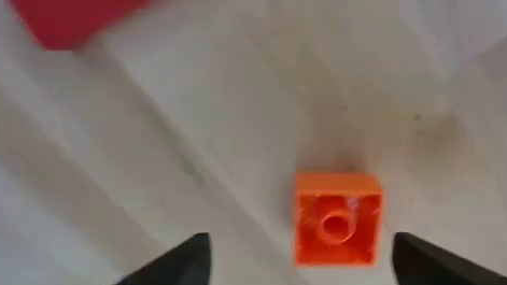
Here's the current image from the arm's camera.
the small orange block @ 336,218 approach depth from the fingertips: 3 centimetres
